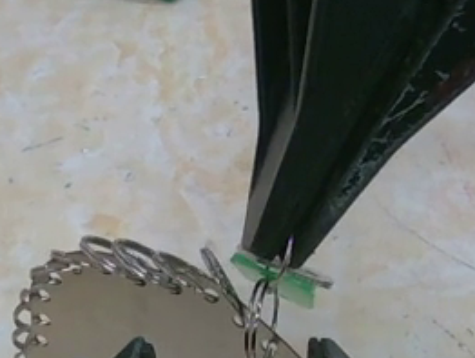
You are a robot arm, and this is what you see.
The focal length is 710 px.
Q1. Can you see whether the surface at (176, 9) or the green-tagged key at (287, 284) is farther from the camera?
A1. The farther one is the surface at (176, 9).

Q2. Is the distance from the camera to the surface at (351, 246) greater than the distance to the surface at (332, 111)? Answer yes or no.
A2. yes

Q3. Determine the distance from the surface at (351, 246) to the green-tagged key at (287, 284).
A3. About 7.5 inches, straight-line.

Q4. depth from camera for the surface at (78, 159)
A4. Roughly 16.0 inches from the viewpoint.

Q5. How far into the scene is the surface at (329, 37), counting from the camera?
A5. Maybe 4.6 inches.

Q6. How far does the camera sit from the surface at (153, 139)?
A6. 16.1 inches, roughly.

